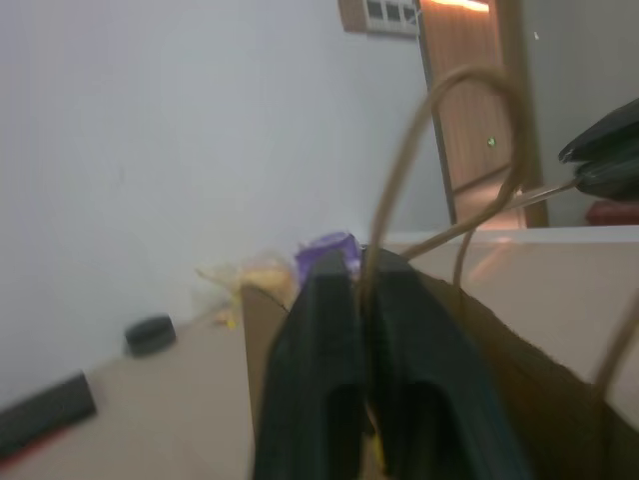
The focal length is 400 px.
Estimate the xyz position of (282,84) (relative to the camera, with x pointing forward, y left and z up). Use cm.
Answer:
(82.7, 8.1, 32.8)

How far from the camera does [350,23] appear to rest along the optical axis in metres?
0.880

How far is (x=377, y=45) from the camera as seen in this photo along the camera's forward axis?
100.8 centimetres

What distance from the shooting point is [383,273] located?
7.4 centimetres

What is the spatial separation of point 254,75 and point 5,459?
71.4 cm

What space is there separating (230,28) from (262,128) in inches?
7.96

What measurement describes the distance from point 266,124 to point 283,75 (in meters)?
0.116

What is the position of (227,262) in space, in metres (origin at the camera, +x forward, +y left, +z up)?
(0.746, 0.177, -0.043)

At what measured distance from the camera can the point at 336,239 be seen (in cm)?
74.3

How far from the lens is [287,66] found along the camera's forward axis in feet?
2.728

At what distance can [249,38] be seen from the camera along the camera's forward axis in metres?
0.786

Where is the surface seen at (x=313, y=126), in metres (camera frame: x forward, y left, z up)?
(0.886, 0.017, 0.256)

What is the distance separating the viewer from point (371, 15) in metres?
0.908

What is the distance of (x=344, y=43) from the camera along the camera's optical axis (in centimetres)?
93.2

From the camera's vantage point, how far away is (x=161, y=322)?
0.601 metres
